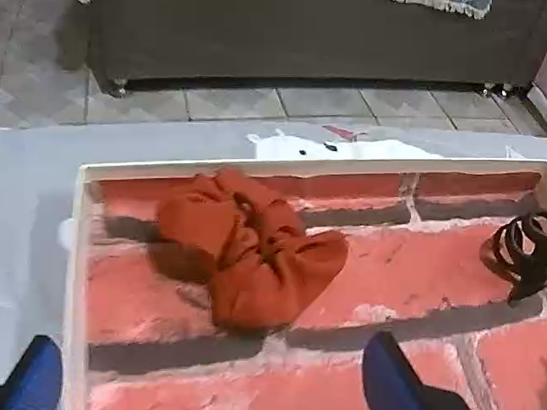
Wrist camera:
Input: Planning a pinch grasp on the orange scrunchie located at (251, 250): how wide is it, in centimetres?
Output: 9.2 centimetres wide.
